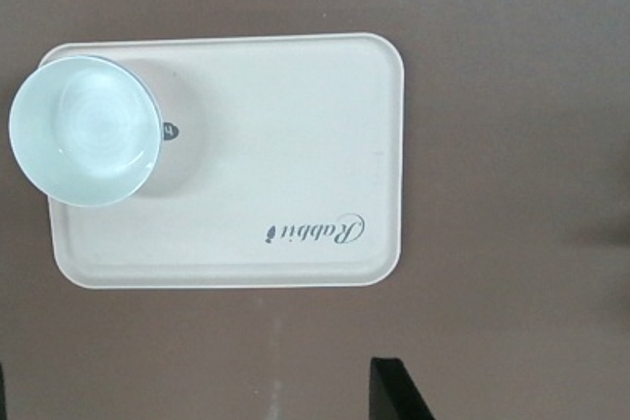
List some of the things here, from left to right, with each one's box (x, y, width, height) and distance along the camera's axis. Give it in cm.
1. light blue cup: [10, 56, 168, 151]; 52.3 cm
2. white rectangular tray: [41, 33, 363, 255]; 53.6 cm

